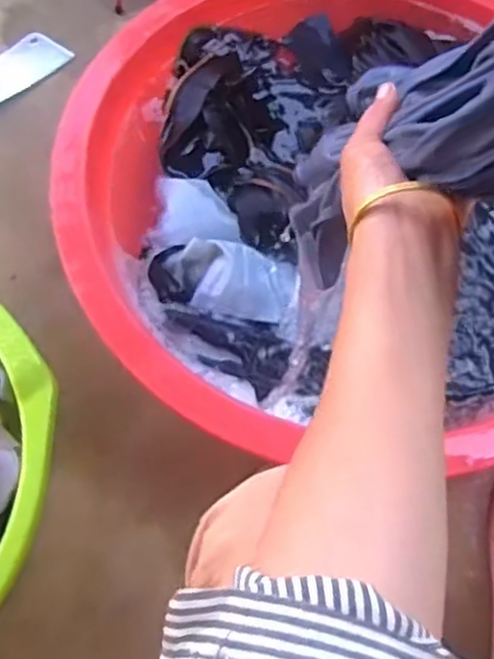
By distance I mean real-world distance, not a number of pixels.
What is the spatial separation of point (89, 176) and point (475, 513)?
578mm

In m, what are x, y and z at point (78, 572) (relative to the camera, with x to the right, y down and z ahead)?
(-0.179, 0.256, 0.796)

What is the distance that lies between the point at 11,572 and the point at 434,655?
480 millimetres

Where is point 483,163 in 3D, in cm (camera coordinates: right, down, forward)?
(11.6, -8.1, 33.1)

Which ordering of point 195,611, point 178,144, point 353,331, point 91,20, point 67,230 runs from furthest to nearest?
point 91,20 > point 178,144 > point 67,230 > point 353,331 > point 195,611

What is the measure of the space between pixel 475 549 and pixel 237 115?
578 millimetres

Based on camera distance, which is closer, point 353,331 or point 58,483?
point 353,331

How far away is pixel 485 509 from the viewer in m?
0.808

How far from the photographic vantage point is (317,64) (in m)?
0.898

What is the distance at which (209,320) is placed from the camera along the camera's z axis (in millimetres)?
775

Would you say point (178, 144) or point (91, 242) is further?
point (178, 144)

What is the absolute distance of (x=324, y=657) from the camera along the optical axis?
24.0 centimetres

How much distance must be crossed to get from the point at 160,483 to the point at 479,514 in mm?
361

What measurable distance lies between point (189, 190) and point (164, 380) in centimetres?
25.0

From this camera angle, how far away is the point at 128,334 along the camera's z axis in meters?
0.704

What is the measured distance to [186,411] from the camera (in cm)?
67.1

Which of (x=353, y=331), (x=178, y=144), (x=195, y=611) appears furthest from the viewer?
(x=178, y=144)

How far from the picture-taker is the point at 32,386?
2.183 feet

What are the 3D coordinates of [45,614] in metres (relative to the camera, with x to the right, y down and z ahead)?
(-0.208, 0.292, 0.781)

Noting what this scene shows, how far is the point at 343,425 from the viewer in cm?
30.1

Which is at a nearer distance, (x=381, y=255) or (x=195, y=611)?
(x=195, y=611)

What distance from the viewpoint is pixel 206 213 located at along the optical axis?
0.802m

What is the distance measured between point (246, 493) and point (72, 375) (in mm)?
521
